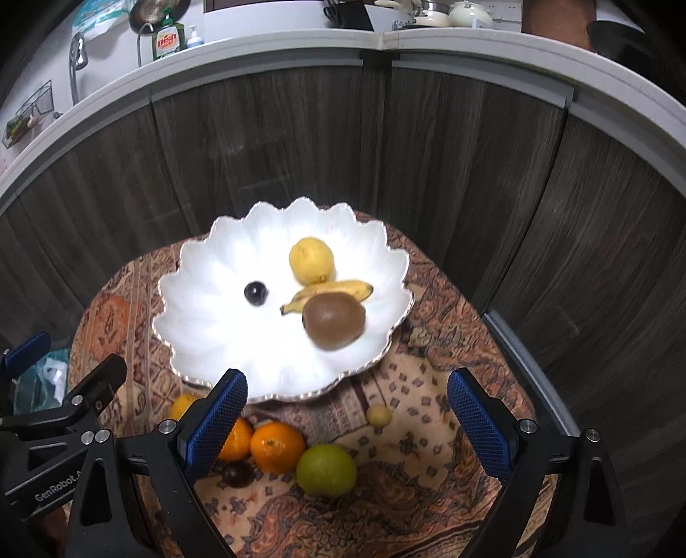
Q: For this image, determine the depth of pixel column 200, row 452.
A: 2.5 inches.
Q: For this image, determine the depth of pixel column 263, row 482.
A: 7.4 inches.
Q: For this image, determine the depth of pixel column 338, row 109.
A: 16.9 inches.
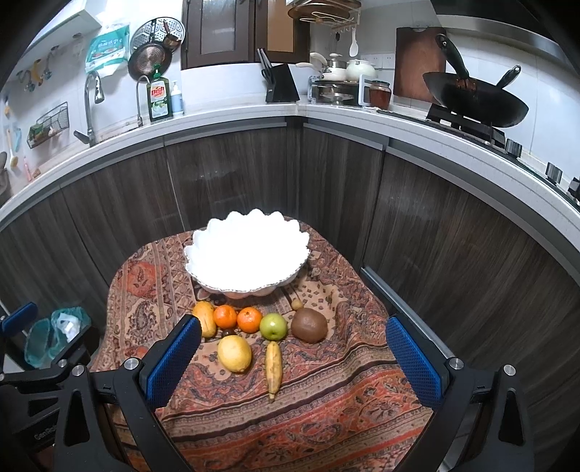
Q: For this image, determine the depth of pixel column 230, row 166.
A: 26.3 inches.
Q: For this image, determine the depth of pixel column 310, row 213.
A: 31.4 inches.
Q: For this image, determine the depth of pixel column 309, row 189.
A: 29.6 inches.
